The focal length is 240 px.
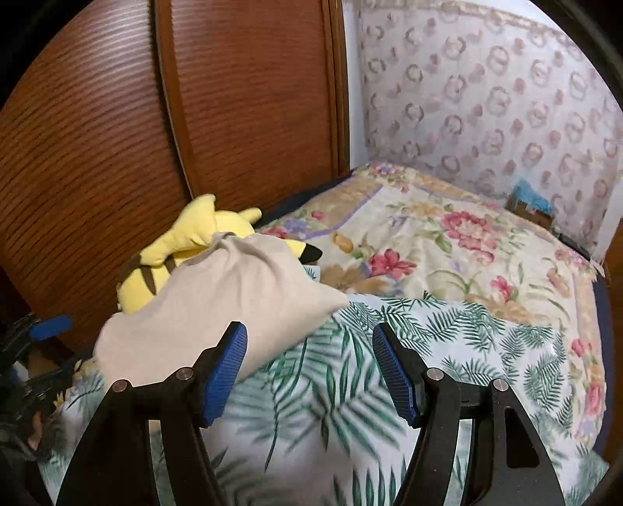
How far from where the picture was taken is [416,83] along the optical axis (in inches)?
51.28

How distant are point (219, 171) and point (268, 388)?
27.80 inches

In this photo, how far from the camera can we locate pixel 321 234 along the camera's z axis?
0.79m

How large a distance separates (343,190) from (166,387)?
104.5cm

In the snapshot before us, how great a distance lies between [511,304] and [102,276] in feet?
4.11

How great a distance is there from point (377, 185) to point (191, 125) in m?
0.84

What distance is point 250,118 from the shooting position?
2.327ft

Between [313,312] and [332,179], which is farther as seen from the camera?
[332,179]

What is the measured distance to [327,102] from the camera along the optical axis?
934 mm

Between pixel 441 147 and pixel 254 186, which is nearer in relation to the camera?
pixel 254 186

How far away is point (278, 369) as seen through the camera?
233 millimetres

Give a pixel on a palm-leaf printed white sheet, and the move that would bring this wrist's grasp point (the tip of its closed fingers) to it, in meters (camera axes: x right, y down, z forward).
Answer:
(312, 389), offset (-0.001, 0.083, 0.085)

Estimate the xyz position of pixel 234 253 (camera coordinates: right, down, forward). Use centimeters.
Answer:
(-10.4, -1.6, 31.7)

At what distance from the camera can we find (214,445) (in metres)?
0.17

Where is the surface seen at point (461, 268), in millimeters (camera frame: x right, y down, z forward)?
(476, 11, 681)

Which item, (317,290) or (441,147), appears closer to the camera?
(317,290)

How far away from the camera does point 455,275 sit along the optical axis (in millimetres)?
658

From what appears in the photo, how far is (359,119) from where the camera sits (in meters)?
1.81
